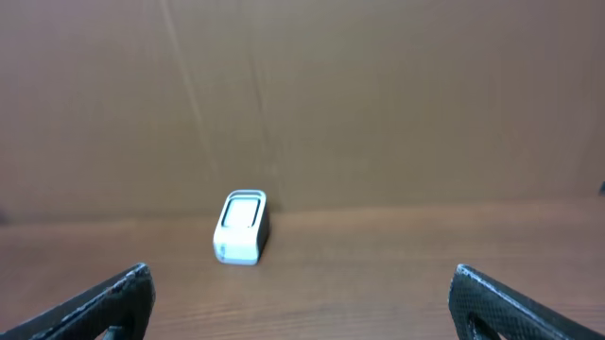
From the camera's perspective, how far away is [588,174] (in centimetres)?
59.8

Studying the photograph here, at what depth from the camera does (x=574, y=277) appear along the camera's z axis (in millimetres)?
469

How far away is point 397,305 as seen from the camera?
475 mm

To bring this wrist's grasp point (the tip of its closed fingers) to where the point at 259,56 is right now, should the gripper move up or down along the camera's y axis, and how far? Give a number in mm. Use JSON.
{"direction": "up", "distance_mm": 244}

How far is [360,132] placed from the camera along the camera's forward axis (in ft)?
2.02

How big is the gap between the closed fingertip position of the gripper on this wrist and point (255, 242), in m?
0.49

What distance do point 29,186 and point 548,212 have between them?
47.96 inches

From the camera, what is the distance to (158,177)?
731 millimetres

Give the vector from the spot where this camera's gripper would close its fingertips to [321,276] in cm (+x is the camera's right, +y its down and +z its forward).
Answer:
(4.0, 15.8, 45.3)

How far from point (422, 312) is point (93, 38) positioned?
76.3cm

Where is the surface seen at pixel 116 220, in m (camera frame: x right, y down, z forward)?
(-0.490, 0.140, 0.815)

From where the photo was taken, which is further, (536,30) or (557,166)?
(557,166)

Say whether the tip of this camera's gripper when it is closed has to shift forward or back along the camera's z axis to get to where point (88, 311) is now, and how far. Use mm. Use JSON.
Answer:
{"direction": "back", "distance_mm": 28}

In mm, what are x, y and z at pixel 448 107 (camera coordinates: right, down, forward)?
(277, -114, 569)

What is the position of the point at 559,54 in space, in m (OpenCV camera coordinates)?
(0.432, -0.190, 0.506)

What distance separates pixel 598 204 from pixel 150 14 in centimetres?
92.7

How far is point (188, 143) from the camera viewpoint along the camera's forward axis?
0.68 metres

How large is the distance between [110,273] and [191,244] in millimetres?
171

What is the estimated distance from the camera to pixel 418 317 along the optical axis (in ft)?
1.48

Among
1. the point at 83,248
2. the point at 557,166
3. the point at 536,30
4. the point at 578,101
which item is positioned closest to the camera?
the point at 536,30

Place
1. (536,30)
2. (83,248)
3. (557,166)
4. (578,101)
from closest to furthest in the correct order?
(536,30) → (578,101) → (557,166) → (83,248)

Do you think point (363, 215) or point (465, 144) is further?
point (363, 215)

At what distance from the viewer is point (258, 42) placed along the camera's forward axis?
558 millimetres

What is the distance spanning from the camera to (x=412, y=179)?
0.65m

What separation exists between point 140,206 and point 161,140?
213 mm

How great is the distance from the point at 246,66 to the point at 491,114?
467 mm
